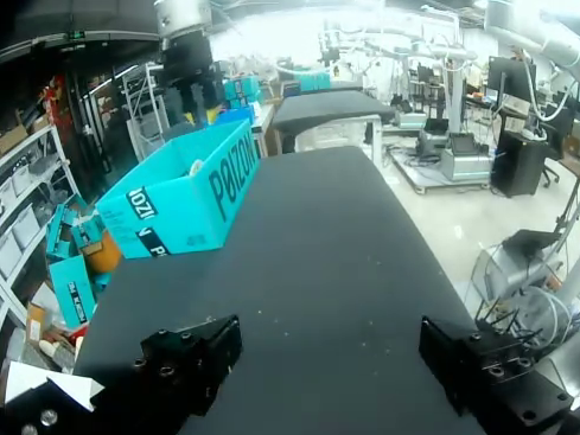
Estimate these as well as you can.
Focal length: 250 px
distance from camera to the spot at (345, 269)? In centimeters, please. About 39.2 cm
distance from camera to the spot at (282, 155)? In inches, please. About 35.1 in
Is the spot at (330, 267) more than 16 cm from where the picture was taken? Yes
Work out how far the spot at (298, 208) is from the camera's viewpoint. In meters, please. About 0.573 m
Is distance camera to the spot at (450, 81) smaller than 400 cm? Yes
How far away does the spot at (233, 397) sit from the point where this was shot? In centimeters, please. About 24.3 cm
